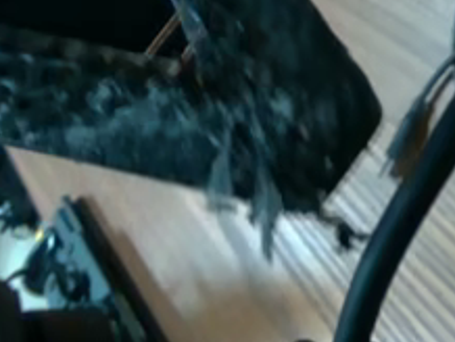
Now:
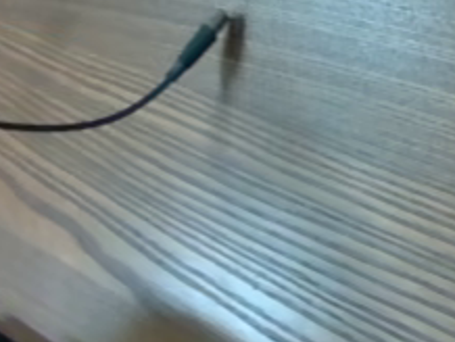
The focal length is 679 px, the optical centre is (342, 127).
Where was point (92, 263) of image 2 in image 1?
[213, 219]
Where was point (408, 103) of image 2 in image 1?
out of view
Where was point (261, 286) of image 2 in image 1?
hidden
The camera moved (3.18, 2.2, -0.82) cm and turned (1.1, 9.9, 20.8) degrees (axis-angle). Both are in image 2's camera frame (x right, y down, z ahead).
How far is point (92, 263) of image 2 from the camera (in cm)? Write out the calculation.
Match in image 1: (213, 219)
Lens distortion: small
Without the rotation = (213, 219) rotated by (-1.1, -9.9, -20.8) degrees = (135, 300)
Disparity in x = 135 − 92 = 43 px
Pixels from centre = 135 − 342 = -207 px
Depth = (focal length × move right − pixels from centre × move ahead) / disparity = (679 × 3.18 − (-207) × (-0.82)) / 43 = (2159.22 − 169.74) / 43 = 1989.48 / 43 = 46.3 cm
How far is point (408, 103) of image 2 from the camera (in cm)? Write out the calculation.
Match in image 1: out of view, so can't triangulate
Depth by eye ≈ 33.5 cm
